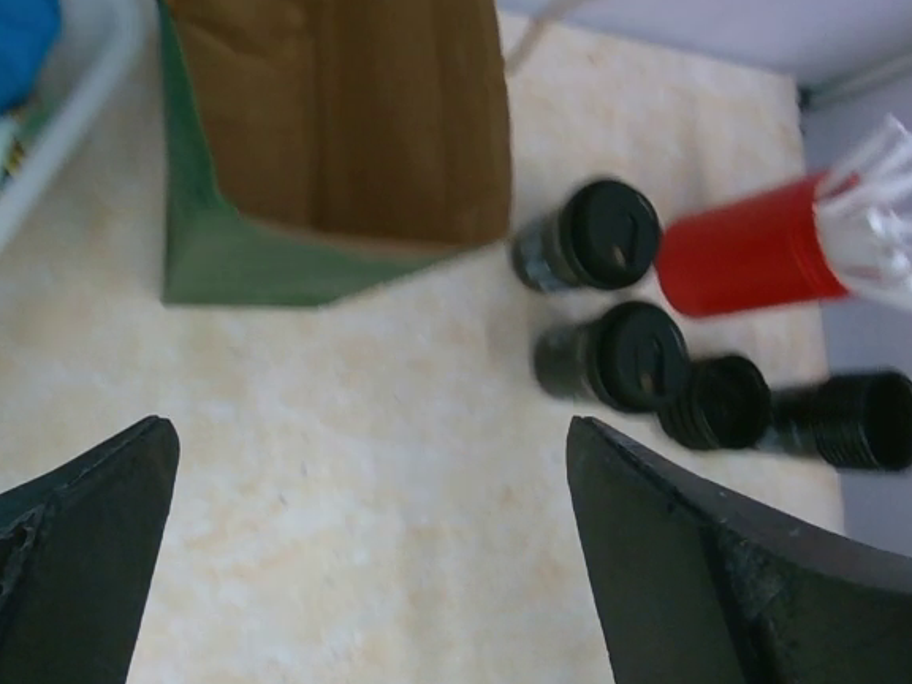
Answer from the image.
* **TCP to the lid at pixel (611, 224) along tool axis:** 31.0cm
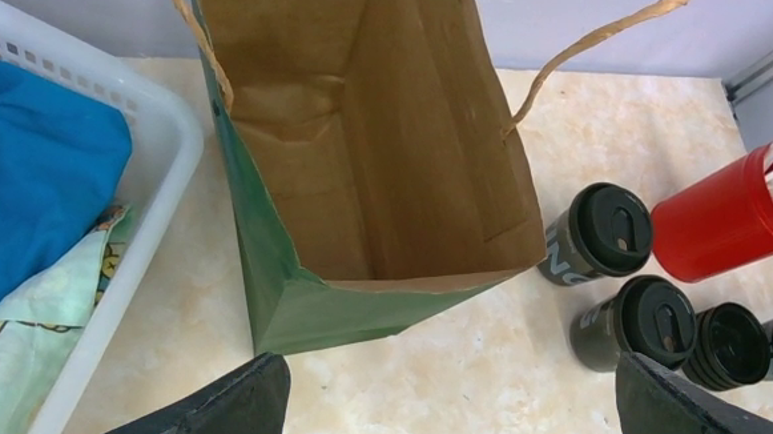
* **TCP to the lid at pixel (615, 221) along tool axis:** 30.2cm
